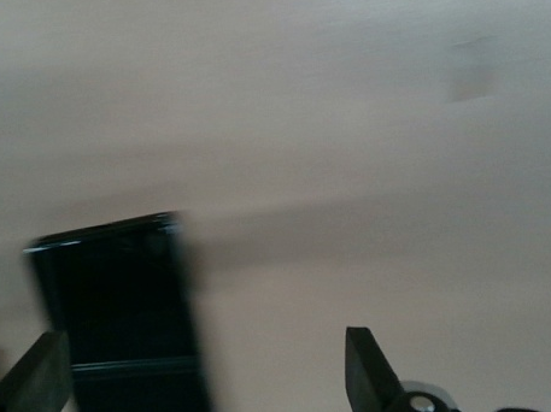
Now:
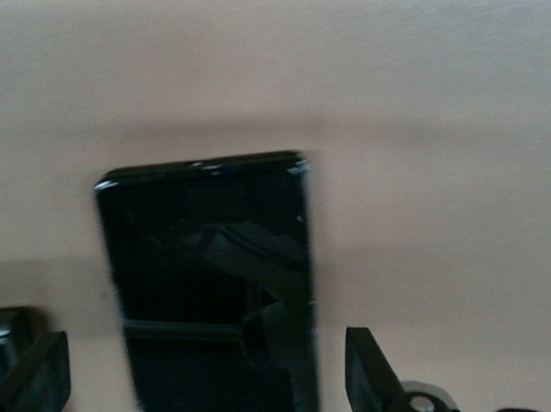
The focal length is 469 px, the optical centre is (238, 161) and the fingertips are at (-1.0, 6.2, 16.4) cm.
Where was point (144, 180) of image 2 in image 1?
[61, 243]
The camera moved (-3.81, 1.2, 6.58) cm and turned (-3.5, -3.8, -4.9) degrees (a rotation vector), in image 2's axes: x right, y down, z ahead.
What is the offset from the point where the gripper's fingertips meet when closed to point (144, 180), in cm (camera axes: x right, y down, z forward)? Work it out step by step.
Match in image 1: (61, 243)
Lens distortion: small
With the camera's turn undone = (61, 243) rotated by (3.5, 3.8, 4.9) degrees = (92, 199)
Parallax in x = 92 − 144 = -52 px
Pixels from centre = 92 − 238 = -146 px
Depth = (focal length × move right − pixels from centre × move ahead) ÷ parallax = (469 × (-3.81) − (-146) × 6.58) ÷ (-52) = (-1786.89 − (-960.68)) ÷ (-52) = -826.21 ÷ (-52) = 15.9 cm
Right of the camera = (x − centre x) × depth ÷ focal length = (144 − 238) × 15.9 ÷ 469 = -3.2 cm
Down from the camera = (y − centre y) × depth ÷ focal length = (180 − 161) × 15.9 ÷ 469 = 0.6 cm
Offset = (right, down, depth) − fingertips = (-3.2, 0.6, 15.9) − (-1.0, 6.2, 16.4) = (-2.2, -5.6, -0.5) cm
If I closed now, would that point be between the fingertips? no
